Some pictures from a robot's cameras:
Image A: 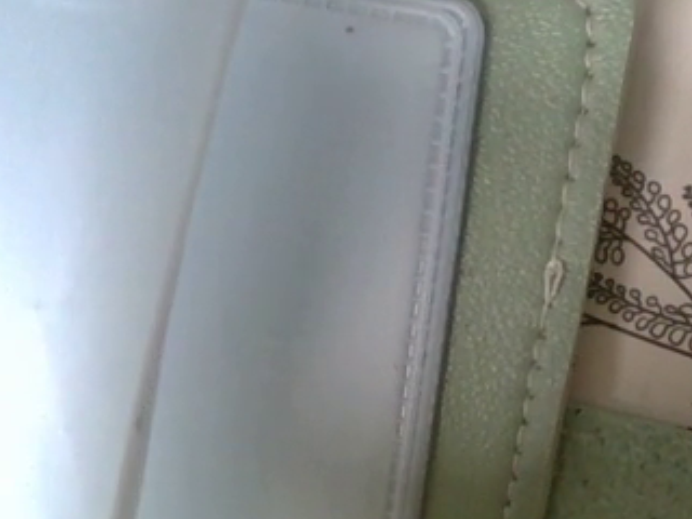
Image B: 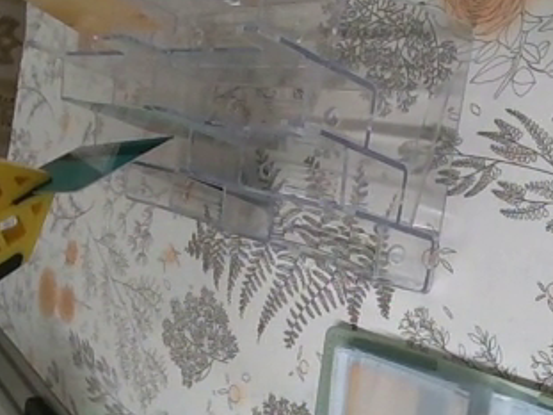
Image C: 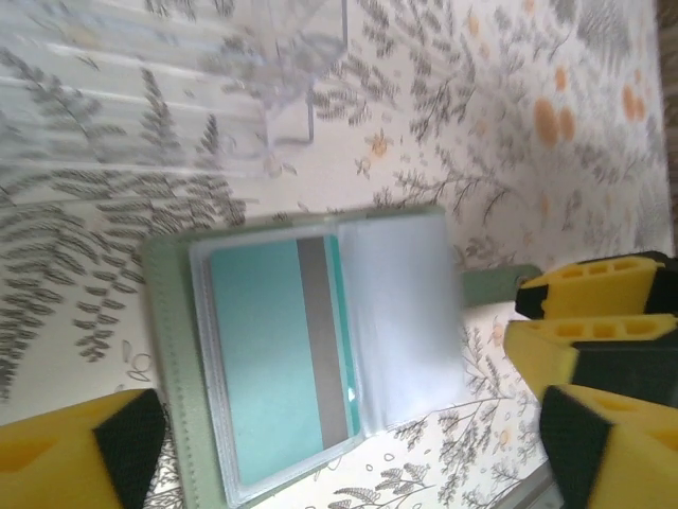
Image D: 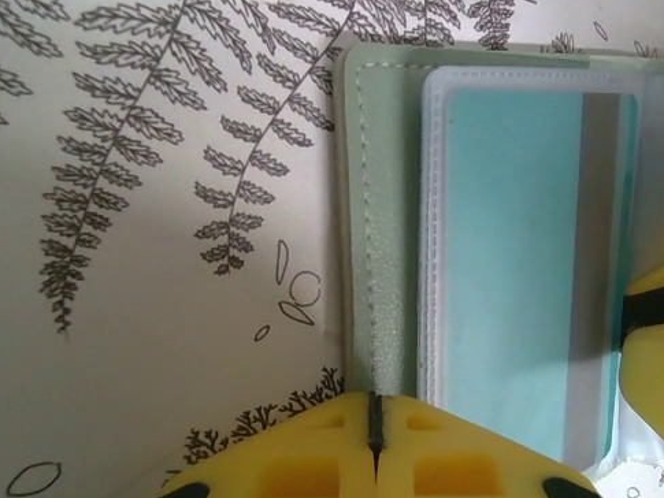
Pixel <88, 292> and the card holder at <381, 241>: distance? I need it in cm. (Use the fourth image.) ~4.5 cm.
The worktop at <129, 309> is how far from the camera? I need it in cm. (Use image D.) ~7.7 cm.
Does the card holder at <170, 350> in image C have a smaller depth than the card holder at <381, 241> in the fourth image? No.
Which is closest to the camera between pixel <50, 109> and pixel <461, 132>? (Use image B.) Pixel <461, 132>.
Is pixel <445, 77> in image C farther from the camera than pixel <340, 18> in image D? Yes.
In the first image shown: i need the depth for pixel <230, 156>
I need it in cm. ~9.0 cm.
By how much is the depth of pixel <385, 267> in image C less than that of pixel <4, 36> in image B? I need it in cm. 49.1 cm.
